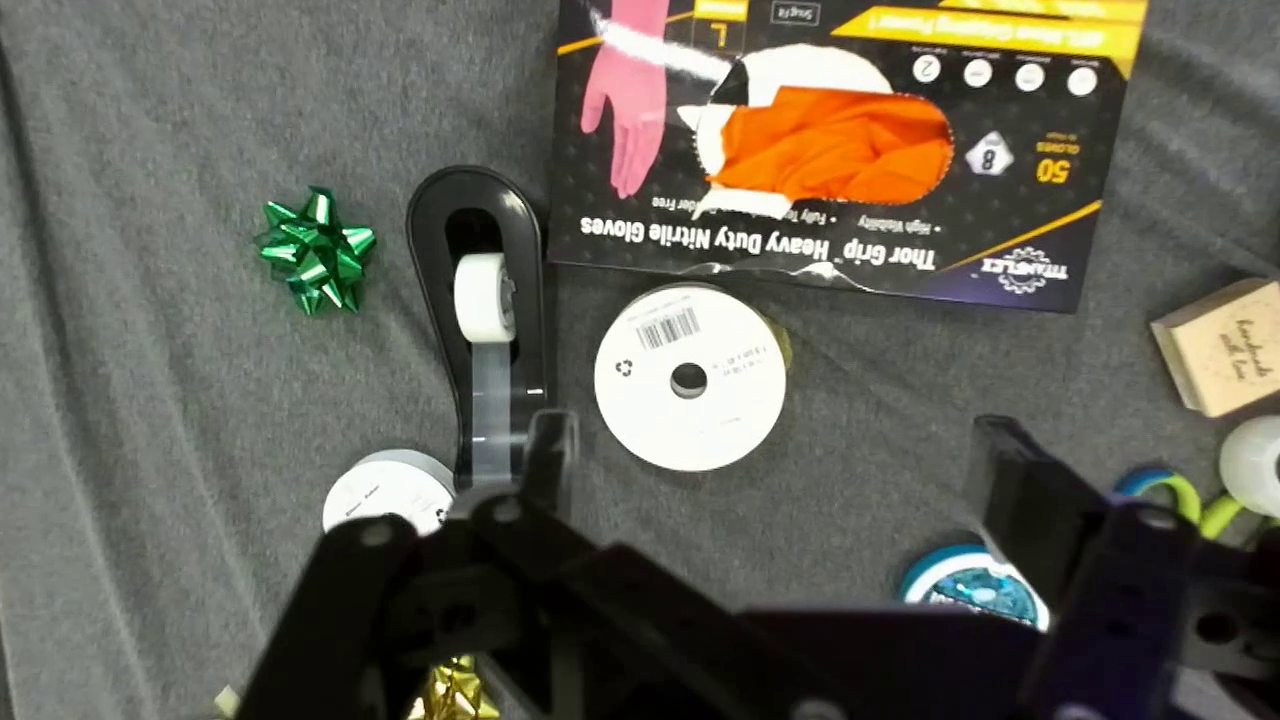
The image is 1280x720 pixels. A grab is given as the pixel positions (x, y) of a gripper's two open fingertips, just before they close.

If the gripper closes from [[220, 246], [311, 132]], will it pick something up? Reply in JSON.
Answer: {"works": false, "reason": "slips"}

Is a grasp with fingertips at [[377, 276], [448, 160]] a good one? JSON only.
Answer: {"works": false, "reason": "finger_hits_object"}

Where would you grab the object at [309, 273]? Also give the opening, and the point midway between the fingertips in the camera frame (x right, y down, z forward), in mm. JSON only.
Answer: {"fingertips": [[306, 169], [344, 325]], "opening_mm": 84, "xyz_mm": [-170, -62, 396]}

